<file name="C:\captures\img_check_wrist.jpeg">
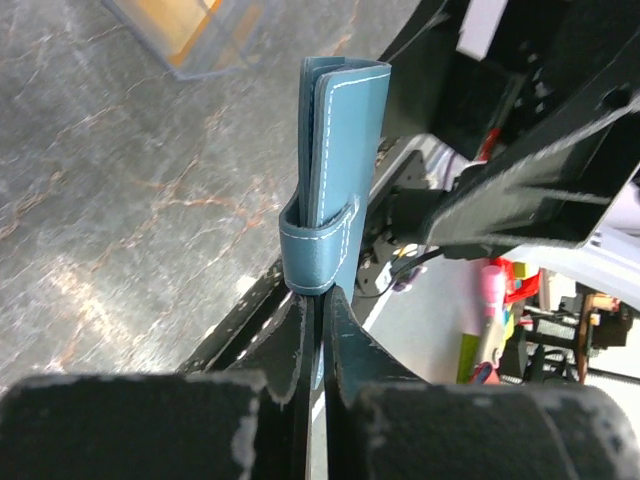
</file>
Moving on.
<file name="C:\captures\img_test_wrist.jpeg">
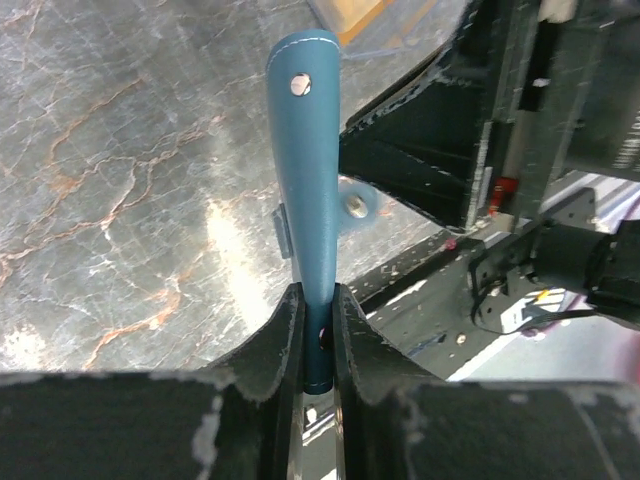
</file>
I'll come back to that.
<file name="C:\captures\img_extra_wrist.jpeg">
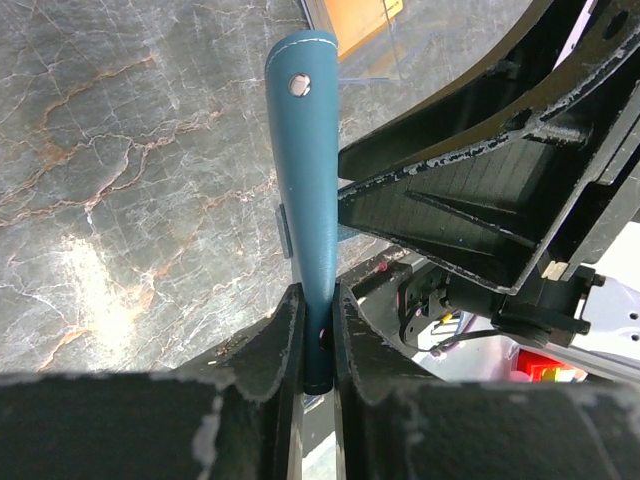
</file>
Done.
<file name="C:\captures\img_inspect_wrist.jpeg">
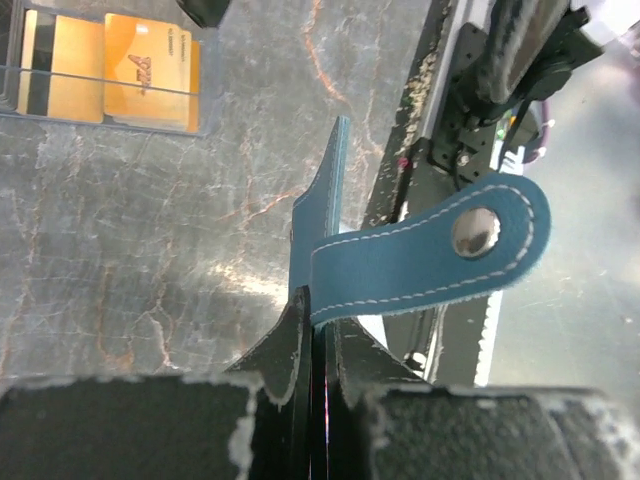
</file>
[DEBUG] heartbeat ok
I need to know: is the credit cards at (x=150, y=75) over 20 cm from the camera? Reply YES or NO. YES.
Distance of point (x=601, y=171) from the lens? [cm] Roughly 53.4 cm.
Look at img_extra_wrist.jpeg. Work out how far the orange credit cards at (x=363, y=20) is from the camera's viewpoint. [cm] Roughly 31.0 cm.
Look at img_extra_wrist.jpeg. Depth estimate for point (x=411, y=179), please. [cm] Roughly 15.9 cm.
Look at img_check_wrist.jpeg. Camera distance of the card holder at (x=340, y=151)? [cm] Roughly 12.0 cm.
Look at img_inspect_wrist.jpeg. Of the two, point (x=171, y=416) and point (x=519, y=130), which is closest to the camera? Point (x=171, y=416).
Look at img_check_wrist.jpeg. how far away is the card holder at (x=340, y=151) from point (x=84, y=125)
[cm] Roughly 17.3 cm.
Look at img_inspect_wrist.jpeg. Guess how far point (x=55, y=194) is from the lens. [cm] Roughly 30.9 cm.
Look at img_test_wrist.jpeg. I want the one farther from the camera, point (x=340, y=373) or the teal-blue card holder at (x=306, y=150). The teal-blue card holder at (x=306, y=150).
